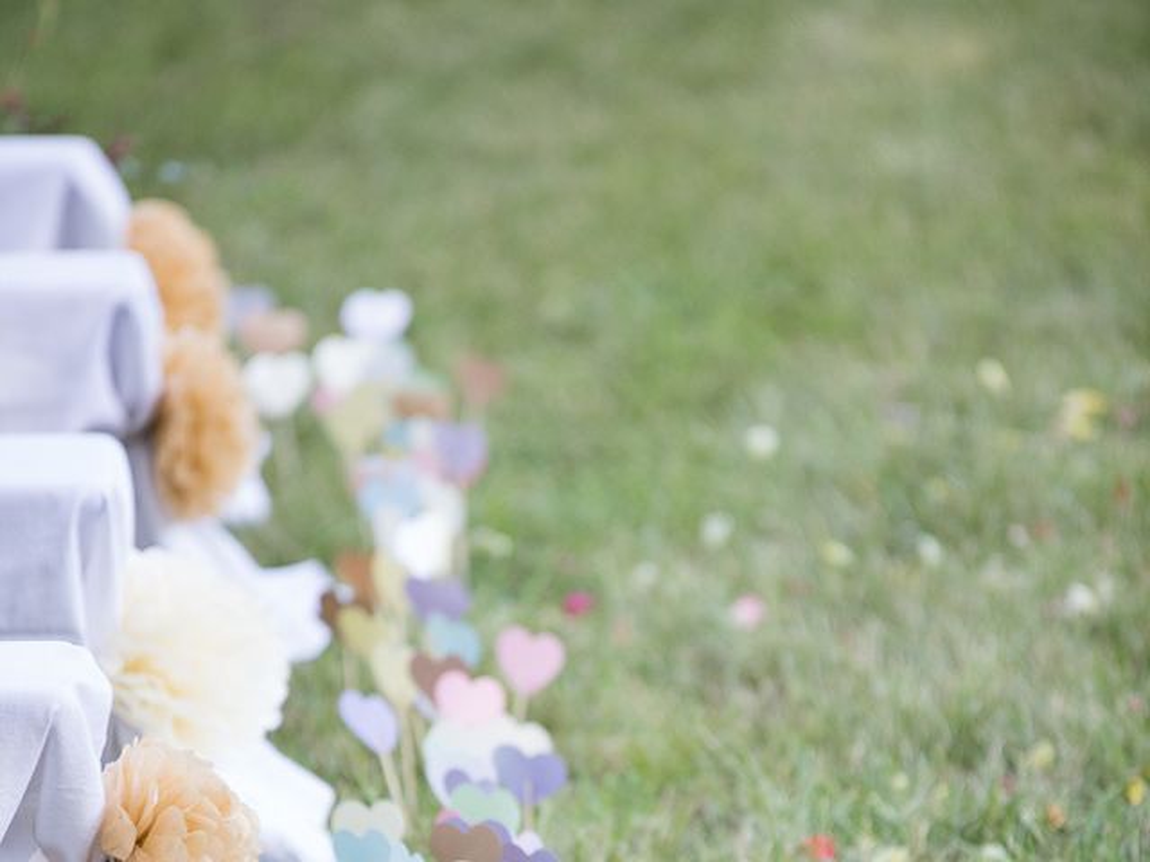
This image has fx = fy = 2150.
### need distance the orange pompom decoration at [202, 426] to the white paper heart at [477, 749]
Round it. Answer in a sentence.
The real-world distance between the orange pompom decoration at [202, 426] and the white paper heart at [477, 749] is approximately 2 ft.

### Can you tell how far the orange pompom decoration at [202, 426] is from the camera? Round it. Answer in a sentence.
The depth at the orange pompom decoration at [202, 426] is 9 ft.

### Could a parallel gripper set to 0.3 ft close around the pink paper heart at [529, 658]?
Yes.

### How much distance separates the camera from the white paper heart at [477, 749]? Round it. Answer in a sentence.
The depth of the white paper heart at [477, 749] is 8 ft.

